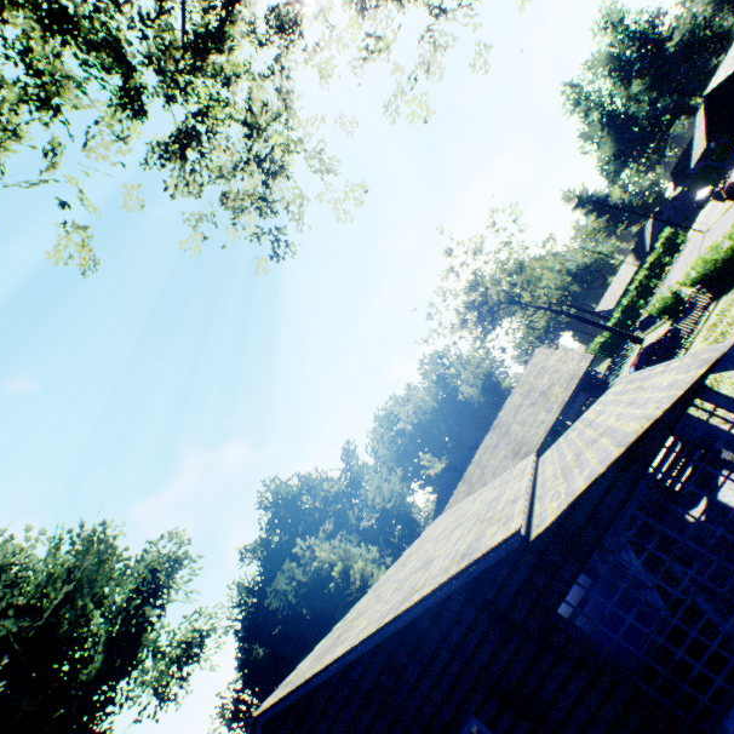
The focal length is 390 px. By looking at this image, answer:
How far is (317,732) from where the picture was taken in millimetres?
7877

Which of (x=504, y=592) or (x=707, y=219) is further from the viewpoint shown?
(x=707, y=219)

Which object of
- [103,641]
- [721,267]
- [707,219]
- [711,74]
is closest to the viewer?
[721,267]

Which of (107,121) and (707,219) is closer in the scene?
(107,121)

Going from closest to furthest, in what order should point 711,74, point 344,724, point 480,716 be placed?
point 480,716, point 344,724, point 711,74

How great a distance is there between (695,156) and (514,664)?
54.9m

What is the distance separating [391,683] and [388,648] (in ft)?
2.00

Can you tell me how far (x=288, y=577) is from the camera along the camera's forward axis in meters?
42.2

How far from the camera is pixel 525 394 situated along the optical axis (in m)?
19.1

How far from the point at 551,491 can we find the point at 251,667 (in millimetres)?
44952

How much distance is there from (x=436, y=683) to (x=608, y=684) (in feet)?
9.08

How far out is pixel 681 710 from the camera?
19.9 ft

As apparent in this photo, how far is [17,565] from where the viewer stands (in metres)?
24.6

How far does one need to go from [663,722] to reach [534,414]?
12.0 metres

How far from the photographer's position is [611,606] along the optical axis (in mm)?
6114

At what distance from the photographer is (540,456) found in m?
15.3

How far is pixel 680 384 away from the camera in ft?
19.4

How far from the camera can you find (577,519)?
592 centimetres

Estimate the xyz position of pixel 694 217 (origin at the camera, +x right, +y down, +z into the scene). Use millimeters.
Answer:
(53434, -24416, 64432)

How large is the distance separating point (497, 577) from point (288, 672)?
140 feet

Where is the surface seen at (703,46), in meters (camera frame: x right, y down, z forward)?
(56.80, -54.18, 66.70)

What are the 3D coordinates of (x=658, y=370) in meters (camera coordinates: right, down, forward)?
(6.21, 0.07, 8.42)

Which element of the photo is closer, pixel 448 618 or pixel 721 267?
pixel 448 618
